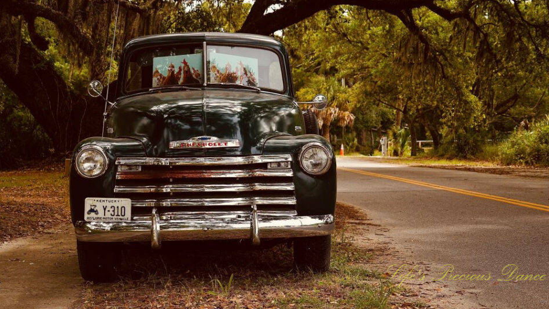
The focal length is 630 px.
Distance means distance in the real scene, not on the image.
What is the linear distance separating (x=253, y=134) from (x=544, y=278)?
8.86ft

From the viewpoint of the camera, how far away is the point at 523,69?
18.1m

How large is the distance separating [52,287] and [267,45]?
10.7ft

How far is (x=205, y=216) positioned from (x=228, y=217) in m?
0.18

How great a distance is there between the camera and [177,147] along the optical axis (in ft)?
16.6

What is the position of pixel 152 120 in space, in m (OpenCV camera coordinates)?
(-1.04, -0.29, 5.41)

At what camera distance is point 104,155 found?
4.93 m

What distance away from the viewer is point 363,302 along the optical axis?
4.41 m

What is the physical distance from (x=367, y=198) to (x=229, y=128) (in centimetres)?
753

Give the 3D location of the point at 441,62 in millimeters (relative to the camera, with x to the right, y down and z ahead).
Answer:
(5905, -3259, 22445)

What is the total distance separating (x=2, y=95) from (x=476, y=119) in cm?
1907

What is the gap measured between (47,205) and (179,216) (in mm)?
6657

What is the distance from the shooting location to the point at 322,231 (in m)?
4.99

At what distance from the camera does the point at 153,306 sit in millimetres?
4443

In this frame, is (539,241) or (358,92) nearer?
(539,241)

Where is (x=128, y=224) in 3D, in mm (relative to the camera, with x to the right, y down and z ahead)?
(-1104, 526, 4785)

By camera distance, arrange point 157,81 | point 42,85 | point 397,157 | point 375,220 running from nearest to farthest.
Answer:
point 157,81, point 375,220, point 42,85, point 397,157

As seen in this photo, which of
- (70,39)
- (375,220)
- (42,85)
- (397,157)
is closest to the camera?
(375,220)

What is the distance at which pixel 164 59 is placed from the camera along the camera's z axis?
6.59m

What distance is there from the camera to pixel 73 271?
19.2 feet

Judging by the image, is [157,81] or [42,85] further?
[42,85]

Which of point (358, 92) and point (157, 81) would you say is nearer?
point (157, 81)

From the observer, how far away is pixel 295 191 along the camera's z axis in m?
4.99
